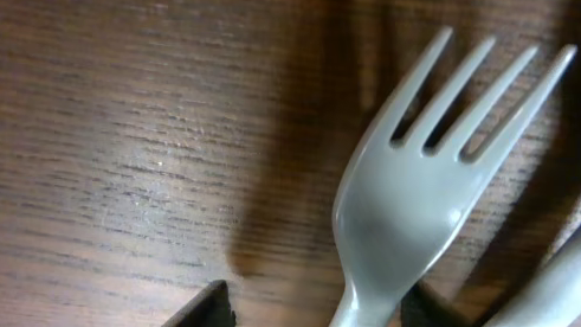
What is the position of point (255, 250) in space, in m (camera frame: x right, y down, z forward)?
(-0.008, 0.021, 0.095)

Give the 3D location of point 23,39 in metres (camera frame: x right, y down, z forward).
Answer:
(-0.047, -0.022, 0.071)

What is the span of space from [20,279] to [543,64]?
143 mm

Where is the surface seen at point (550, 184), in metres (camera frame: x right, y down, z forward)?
(0.051, 0.004, 0.071)

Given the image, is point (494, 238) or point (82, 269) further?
point (82, 269)

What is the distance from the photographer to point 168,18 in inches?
2.54

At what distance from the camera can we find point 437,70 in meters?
0.061

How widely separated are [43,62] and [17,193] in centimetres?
4.0

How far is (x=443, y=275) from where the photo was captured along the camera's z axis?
0.091 meters

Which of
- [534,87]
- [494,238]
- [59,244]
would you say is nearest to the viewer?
[534,87]

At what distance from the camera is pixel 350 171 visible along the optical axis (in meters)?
0.072

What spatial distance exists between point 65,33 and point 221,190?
0.132 ft

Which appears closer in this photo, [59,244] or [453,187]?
[453,187]

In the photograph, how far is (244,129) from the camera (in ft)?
0.247

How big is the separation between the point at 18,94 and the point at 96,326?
0.276ft

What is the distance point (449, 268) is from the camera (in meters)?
0.090

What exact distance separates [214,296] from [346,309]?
3.1 centimetres

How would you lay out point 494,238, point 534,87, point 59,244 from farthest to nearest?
point 59,244 > point 494,238 > point 534,87

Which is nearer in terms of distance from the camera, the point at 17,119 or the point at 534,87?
the point at 534,87

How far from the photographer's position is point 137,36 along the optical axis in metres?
0.067

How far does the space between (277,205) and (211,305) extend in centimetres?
2.5

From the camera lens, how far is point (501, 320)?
9.1 centimetres

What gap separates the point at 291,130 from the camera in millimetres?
73
